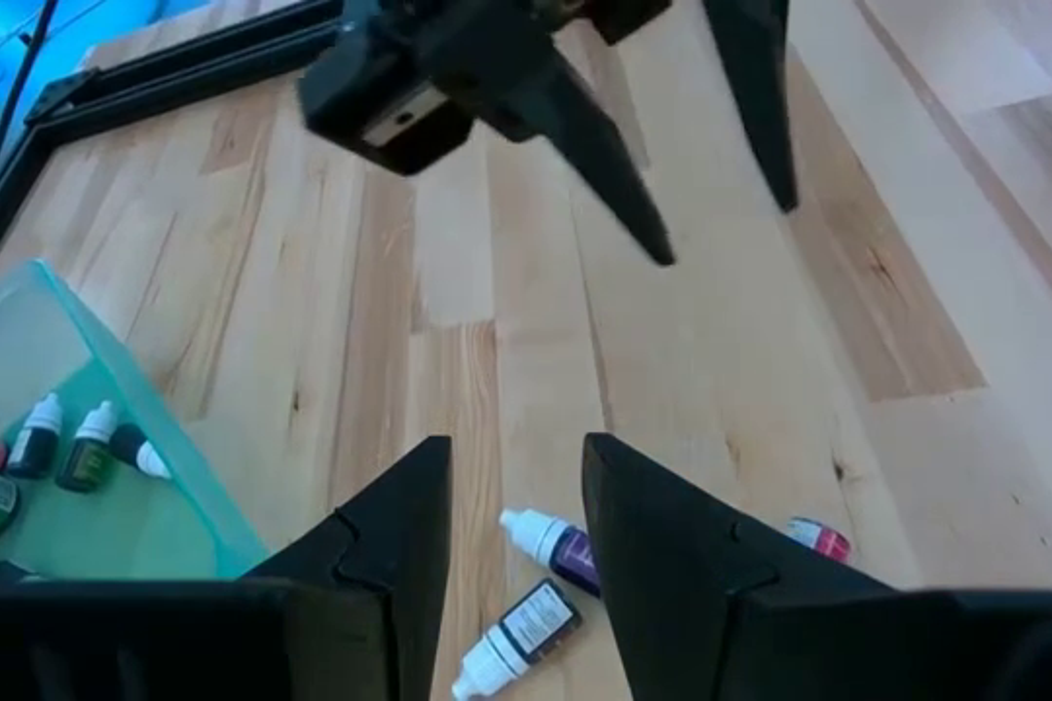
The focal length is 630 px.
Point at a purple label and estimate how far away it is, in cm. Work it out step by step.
Pixel: (552, 548)
Edge pixels: (544, 565), (569, 523)
Size in the image = sqrt((569 - 544)^2 + (565 - 523)^2) = 49 px
Physical size ≈ 1.7 cm
Depth = focal length * physical size / size in the image = 630 * 1.7 / 49 = 21.9 cm
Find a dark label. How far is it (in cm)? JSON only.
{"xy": [513, 631], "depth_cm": 20.5}
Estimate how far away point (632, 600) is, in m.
0.083
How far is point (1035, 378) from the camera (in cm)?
21.6
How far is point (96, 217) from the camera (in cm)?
47.3
